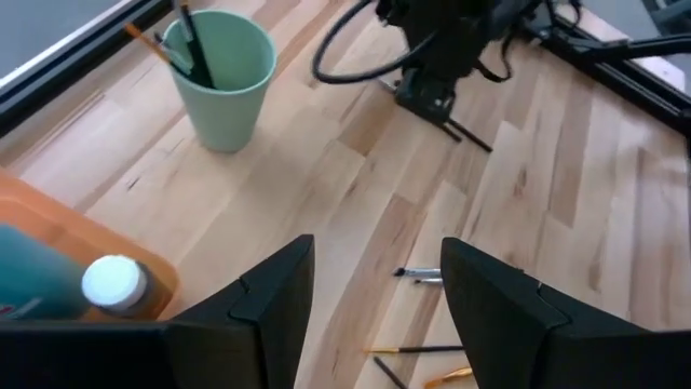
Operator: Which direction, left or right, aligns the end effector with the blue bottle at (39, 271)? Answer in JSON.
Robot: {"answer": "left"}
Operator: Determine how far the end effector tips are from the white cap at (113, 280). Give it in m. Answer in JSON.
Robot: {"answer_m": 0.158}
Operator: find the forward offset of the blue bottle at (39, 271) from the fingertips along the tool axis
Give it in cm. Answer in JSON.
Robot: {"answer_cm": 6.8}
